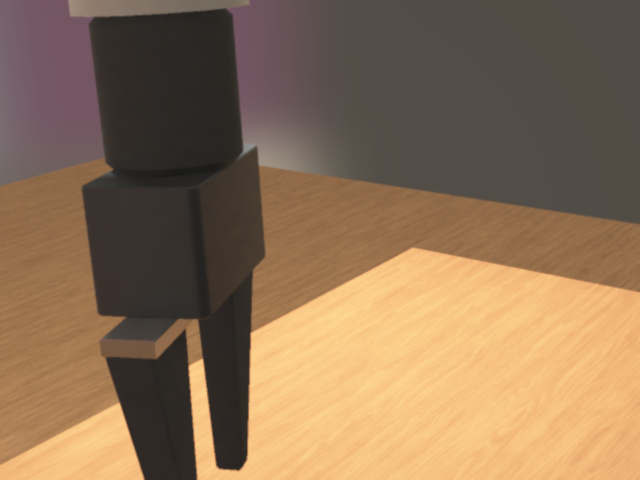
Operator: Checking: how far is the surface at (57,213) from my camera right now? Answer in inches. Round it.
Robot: ~199 inches
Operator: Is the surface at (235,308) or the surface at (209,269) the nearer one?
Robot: the surface at (209,269)
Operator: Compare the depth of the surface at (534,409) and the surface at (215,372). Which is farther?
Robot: the surface at (534,409)
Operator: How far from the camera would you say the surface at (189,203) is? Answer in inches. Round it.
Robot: ~11 inches
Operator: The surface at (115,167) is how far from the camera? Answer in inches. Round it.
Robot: ~12 inches
